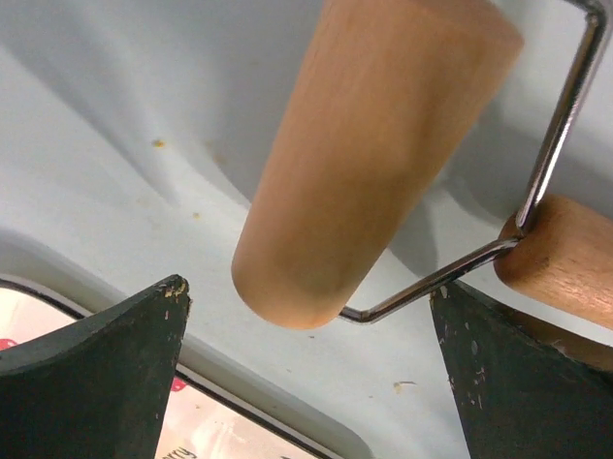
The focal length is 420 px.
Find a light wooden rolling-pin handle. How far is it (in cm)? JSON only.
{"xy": [582, 265], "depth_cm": 10.5}
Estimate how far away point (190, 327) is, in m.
0.208
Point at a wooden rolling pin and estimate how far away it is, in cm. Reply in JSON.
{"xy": [410, 58], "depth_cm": 7.6}
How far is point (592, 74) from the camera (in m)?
0.101
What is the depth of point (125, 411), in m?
0.099
